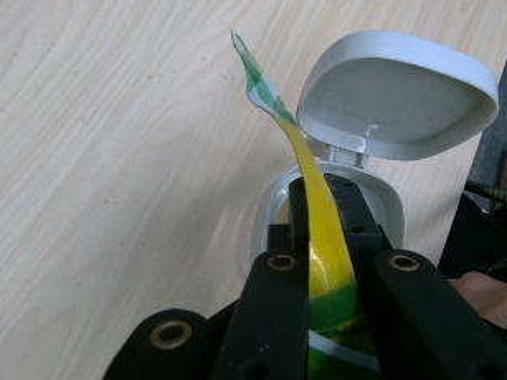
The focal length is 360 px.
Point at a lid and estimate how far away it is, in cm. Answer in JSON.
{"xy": [398, 98], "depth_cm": 15.0}
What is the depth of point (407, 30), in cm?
34.8
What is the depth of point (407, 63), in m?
0.120
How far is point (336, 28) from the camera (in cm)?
33.0
